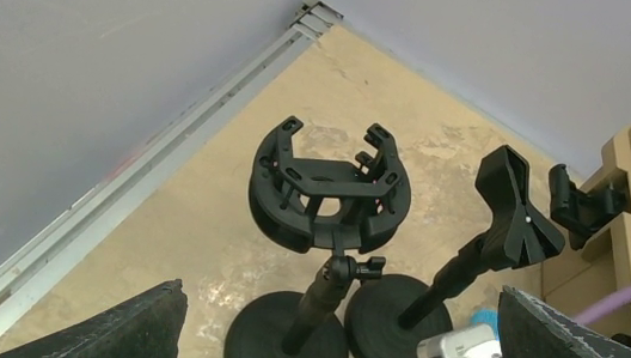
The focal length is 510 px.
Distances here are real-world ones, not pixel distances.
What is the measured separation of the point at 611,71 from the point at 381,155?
16.57 inches

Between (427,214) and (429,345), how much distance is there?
1.086 ft

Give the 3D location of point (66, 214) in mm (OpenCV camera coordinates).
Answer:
(-233, 35, 509)

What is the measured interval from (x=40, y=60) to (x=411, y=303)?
35.2 centimetres

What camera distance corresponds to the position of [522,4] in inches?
23.85

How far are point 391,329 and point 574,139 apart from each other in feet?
1.321

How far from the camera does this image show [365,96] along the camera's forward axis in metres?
0.664

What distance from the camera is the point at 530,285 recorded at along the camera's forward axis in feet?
1.813

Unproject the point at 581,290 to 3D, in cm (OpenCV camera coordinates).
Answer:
(26.1, 10.8, 47.1)

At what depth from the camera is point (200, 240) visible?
500 mm

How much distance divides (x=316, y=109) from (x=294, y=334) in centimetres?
30.6

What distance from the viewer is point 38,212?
49.1cm

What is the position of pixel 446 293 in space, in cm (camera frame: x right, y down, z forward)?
(10.5, 9.2, 39.8)

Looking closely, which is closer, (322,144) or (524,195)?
(524,195)

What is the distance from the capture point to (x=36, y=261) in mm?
474

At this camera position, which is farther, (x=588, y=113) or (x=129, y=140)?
(x=588, y=113)

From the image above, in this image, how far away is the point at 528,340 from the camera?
0.113 meters

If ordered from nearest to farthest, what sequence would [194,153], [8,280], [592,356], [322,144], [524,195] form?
1. [592,356]
2. [524,195]
3. [8,280]
4. [194,153]
5. [322,144]

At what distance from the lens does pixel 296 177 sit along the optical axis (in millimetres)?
312

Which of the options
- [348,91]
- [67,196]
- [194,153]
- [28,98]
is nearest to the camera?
[28,98]

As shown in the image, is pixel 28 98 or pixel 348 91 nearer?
pixel 28 98

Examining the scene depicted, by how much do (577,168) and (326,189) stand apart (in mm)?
526

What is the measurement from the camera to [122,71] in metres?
0.494
